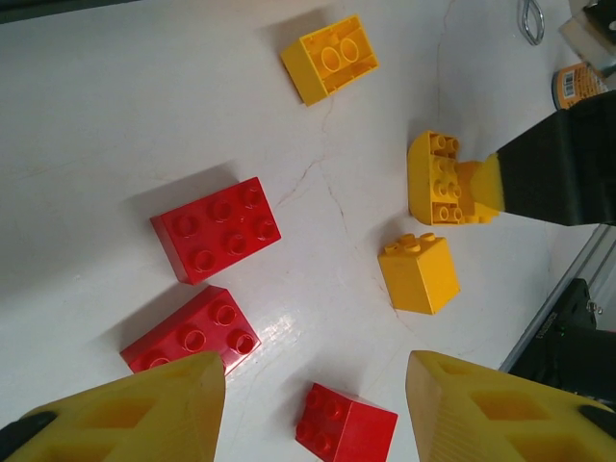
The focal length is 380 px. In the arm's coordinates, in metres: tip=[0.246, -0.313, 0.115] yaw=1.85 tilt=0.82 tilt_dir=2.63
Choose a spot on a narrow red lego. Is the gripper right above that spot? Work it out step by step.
Narrow red lego: pixel (206, 235)
Going straight down, the gripper lands at: (200, 329)
Gap right in the picture ≈ 0.002 m
Gap up in the picture ≈ 0.039 m
Picture right, in the arm's axes = (cos(yaw), sin(yaw)) = (cos(1.85), sin(1.85)) = (-0.276, 0.961)
Picture up, in the arm's axes = (-sin(yaw), cos(yaw)) = (-0.961, -0.276)
Move = gap right × picture right + gap up × picture up = 0.002 × (-0.276, 0.961) + 0.039 × (-0.961, -0.276) = (-0.038, -0.009) m
Target = tip + move = (0.246, -0.313) + (-0.038, -0.009) = (0.208, -0.322) m
Distance to move = √((-0.038)² + (-0.009)²) = 0.039 m
Lined up (within 0.02 m)? 0.039 ≥ 0.02, so no
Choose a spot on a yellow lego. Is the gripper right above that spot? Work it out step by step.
Yellow lego: pixel (334, 55)
Going straight down, the gripper lands at: (200, 329)
Gap right in the picture ≈ 0.069 m
Gap up in the picture ≈ 0.138 m
Picture right, in the arm's axes = (cos(yaw), sin(yaw)) = (cos(1.85), sin(1.85)) = (-0.276, 0.961)
Picture up, in the arm's axes = (-sin(yaw), cos(yaw)) = (-0.961, -0.276)
Move = gap right × picture right + gap up × picture up = 0.069 × (-0.276, 0.961) + 0.138 × (-0.961, -0.276) = (-0.152, 0.028) m
Target = tip + move = (0.246, -0.313) + (-0.152, 0.028) = (0.094, -0.285) m
Distance to move = √((-0.152)² + 0.028²) = 0.155 m
Lined up (within 0.02 m)? 0.155 ≥ 0.02, so no
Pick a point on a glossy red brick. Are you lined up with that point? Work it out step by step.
Glossy red brick: pixel (341, 427)
Going straight down, the gripper lands at: (200, 329)
Gap right in the picture ≈ 0.068 m
Gap up in the picture ≈ -0.054 m
Picture right, in the arm's axes = (cos(yaw), sin(yaw)) = (cos(1.85), sin(1.85)) = (-0.276, 0.961)
Picture up, in the arm's axes = (-sin(yaw), cos(yaw)) = (-0.961, -0.276)
Move = gap right × picture right + gap up × picture up = 0.068 × (-0.276, 0.961) + (-0.054) × (-0.961, -0.276) = (0.033, 0.080) m
Target = tip + move = (0.246, -0.313) + (0.033, 0.080) = (0.279, -0.233) m
Distance to move = √(0.033² + 0.080²) = 0.087 m
Lined up (within 0.02 m)? 0.087 ≥ 0.02, so no
